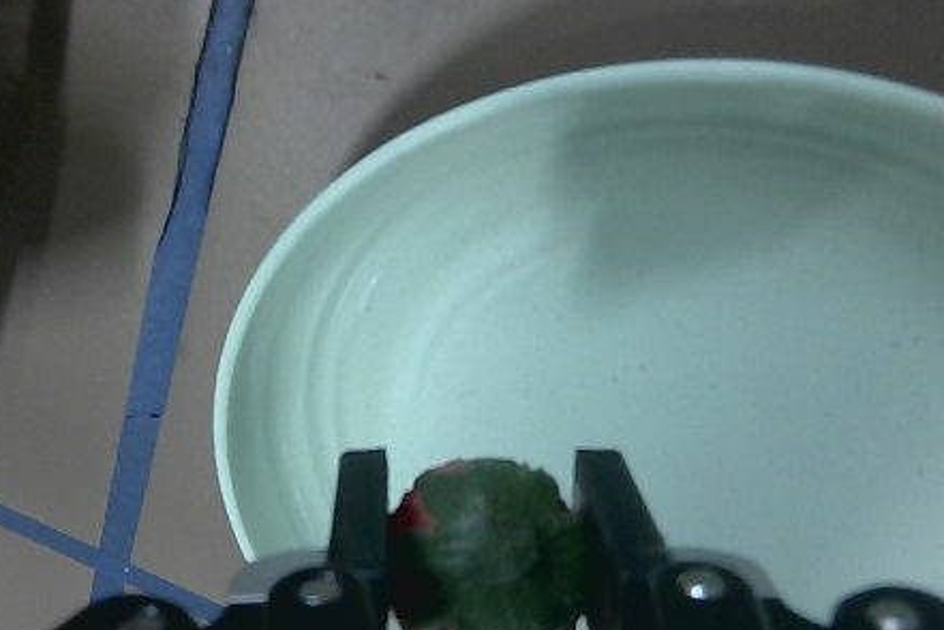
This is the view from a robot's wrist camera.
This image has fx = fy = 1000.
Q1. Looking at the image, are the gripper's fingertips to the left or to the right of the plate seen at <784, 281>?
A1. Left.

Q2. Along the camera's axes, how far is it from the strawberry seen at <484, 538> to the plate seen at <784, 281> in each of left/right, up/down and forward/back? (Unit: millimeters)
A2. Right 57 mm, then up 33 mm, then forward 50 mm.

